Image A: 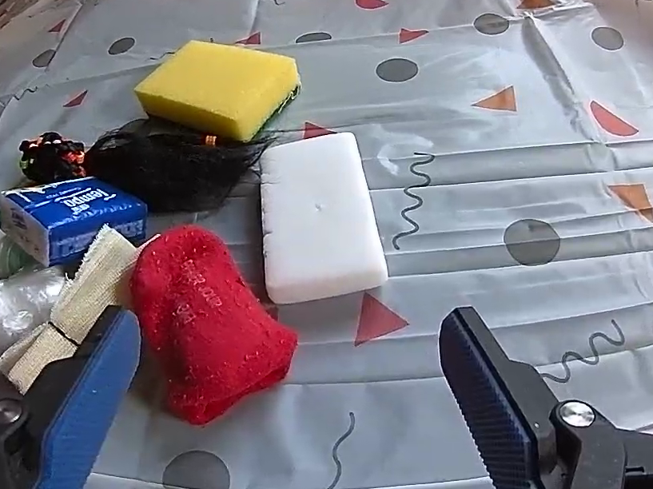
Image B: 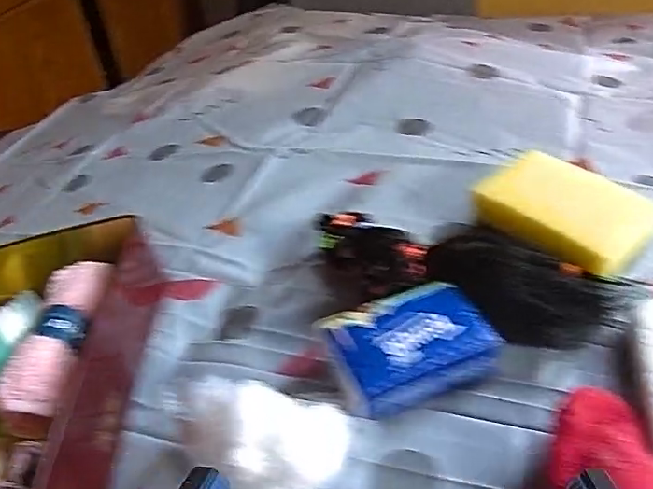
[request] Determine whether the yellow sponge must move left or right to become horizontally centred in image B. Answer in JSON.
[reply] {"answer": "left"}
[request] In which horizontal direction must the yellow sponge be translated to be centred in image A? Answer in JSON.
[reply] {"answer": "right"}
